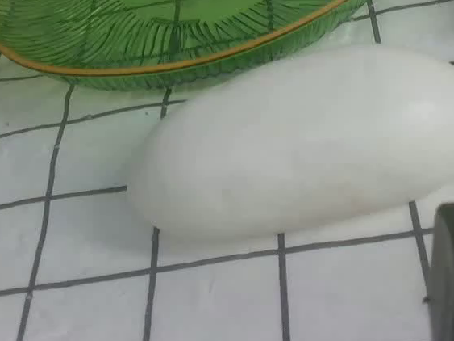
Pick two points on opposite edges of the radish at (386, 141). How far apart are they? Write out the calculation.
Physical span ≈ 5.5 cm
Endpoints: (364, 45), (401, 204)
Apparent span = √((401 − 364)² + (204 − 45)²) = 163 px
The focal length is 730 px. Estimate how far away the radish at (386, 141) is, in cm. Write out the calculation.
Depth = focal length × physical span / apparent span = 730 × 5.5 / 163 = 24.6 cm
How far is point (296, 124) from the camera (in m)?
0.234
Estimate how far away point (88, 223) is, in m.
0.286
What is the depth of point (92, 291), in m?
0.264
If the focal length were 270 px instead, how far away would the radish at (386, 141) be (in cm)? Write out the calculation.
Depth = focal length × physical span / apparent span = 270 × 5.5 / 163 = 9.1 cm
